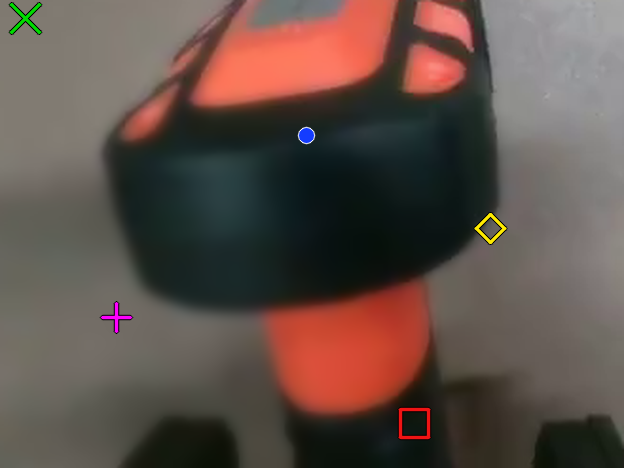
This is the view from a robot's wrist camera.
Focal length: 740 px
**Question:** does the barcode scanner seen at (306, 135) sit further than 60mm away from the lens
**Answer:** yes

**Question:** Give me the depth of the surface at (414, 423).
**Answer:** about 129mm

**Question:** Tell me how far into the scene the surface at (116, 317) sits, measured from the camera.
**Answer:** about 225mm

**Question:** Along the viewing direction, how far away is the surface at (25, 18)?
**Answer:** about 215mm

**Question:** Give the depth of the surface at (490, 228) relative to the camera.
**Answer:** about 197mm

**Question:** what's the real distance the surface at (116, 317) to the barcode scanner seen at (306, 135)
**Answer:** about 136mm

